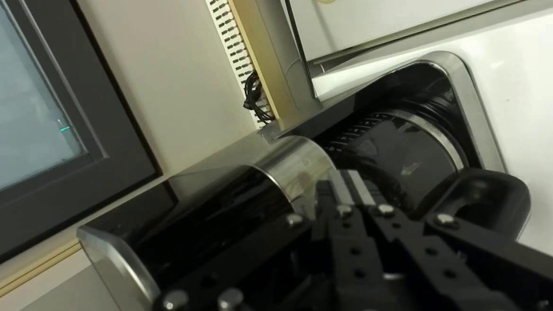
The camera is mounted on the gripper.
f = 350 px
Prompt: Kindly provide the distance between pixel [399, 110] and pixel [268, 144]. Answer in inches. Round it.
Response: approx. 6in

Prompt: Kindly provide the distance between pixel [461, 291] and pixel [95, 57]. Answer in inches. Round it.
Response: approx. 21in

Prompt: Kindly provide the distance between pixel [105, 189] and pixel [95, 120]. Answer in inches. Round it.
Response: approx. 4in

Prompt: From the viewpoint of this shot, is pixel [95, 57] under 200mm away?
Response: no

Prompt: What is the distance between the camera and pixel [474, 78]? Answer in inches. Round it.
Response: approx. 13in

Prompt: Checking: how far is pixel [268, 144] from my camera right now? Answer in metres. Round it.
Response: approx. 0.24m

